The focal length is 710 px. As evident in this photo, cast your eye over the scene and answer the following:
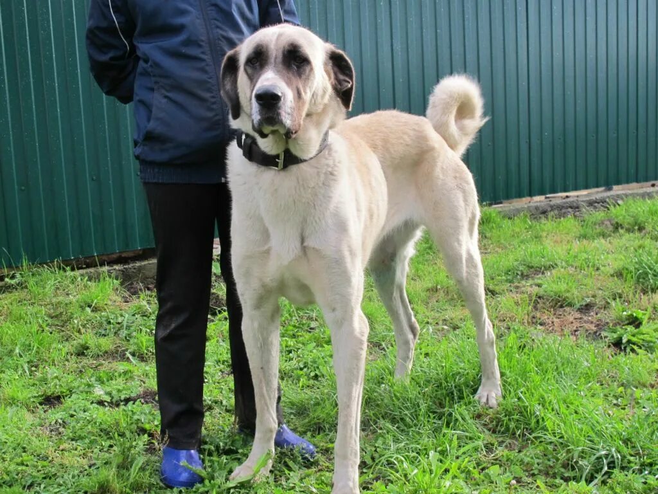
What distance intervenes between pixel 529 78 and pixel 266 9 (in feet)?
16.9

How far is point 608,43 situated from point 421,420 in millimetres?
6459

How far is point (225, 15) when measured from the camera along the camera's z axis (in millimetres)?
2752

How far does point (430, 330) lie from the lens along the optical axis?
4203 millimetres

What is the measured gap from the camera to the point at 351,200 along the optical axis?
2752 mm

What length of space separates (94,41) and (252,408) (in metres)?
1.69

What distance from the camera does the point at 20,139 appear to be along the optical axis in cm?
507

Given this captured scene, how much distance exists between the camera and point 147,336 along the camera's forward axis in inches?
171

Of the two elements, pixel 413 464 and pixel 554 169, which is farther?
pixel 554 169

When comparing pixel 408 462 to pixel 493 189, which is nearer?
pixel 408 462

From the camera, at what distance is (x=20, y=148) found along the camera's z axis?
5078 millimetres

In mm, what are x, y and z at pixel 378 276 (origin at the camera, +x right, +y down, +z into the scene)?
(265, 159, 3764)

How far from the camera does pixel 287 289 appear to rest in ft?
8.90

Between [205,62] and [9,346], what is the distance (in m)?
2.35

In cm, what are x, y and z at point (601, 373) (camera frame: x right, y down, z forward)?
(130, 60, 337)

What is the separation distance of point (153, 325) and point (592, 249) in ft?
11.1

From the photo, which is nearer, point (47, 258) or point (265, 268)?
point (265, 268)

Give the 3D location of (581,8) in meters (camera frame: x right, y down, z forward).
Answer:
(2.79, -2.63, 7.78)

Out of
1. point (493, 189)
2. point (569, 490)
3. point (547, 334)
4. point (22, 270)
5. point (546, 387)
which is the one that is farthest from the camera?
point (493, 189)

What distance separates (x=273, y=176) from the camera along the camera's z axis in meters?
2.63

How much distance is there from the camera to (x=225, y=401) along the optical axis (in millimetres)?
3473

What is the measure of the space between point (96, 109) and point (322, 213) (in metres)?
3.32

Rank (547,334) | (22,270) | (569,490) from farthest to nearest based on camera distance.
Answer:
(22,270)
(547,334)
(569,490)
